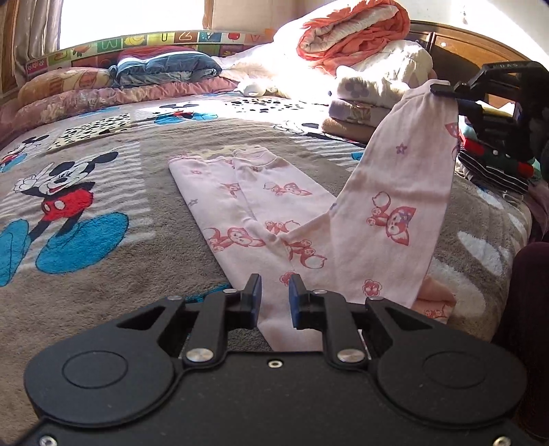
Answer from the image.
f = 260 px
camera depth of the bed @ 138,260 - 18.9 centimetres.
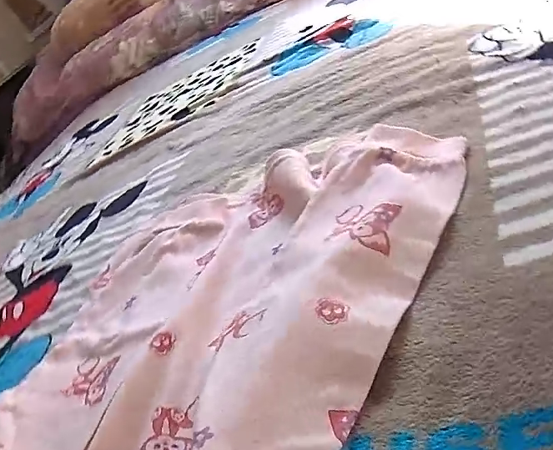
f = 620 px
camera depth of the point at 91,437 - 29.6 centimetres.
